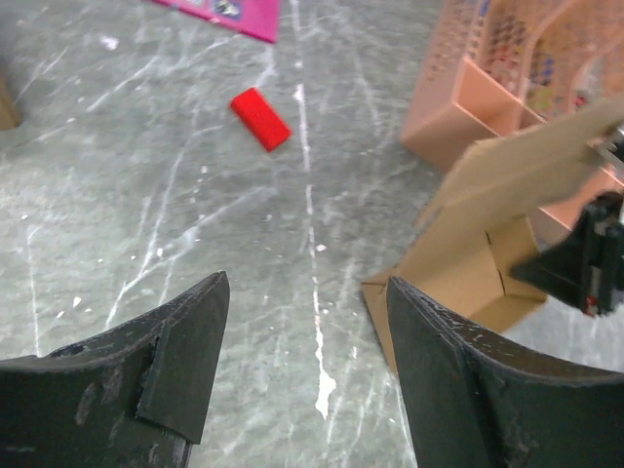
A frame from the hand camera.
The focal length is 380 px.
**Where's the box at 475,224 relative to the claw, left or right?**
right

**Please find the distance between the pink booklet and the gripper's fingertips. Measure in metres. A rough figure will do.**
0.35

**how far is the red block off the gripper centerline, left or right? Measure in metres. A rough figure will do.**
0.06 to the left

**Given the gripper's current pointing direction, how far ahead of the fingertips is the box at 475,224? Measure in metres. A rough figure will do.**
0.13

